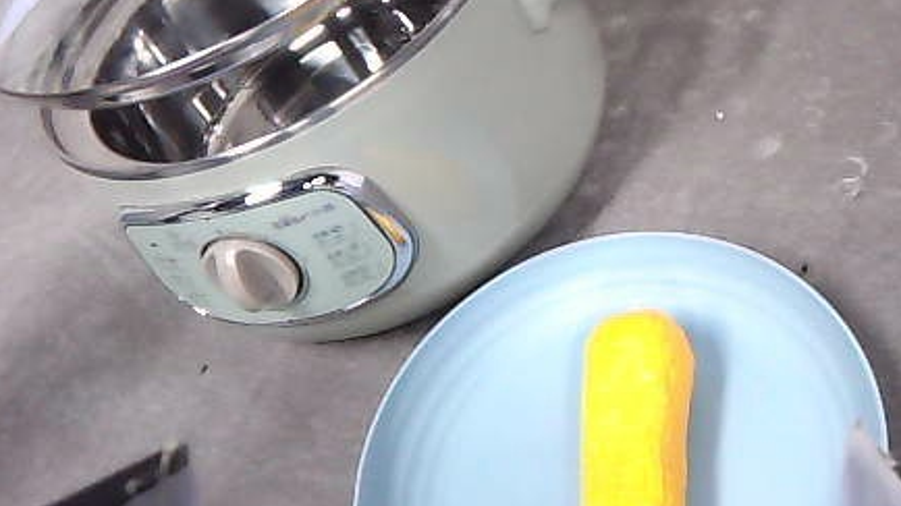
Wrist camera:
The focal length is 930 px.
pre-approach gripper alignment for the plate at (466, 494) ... 1 in left / 6 in down
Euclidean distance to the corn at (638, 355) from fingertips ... 8 in
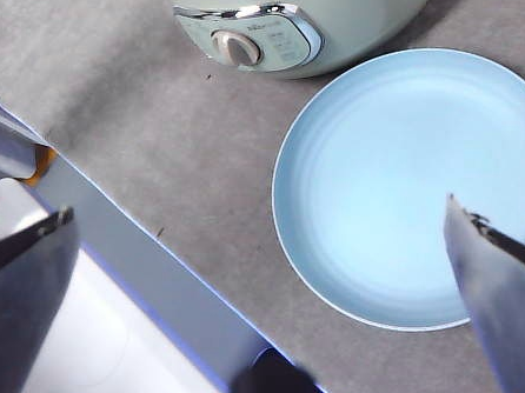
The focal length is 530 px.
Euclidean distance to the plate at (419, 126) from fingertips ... 11 in
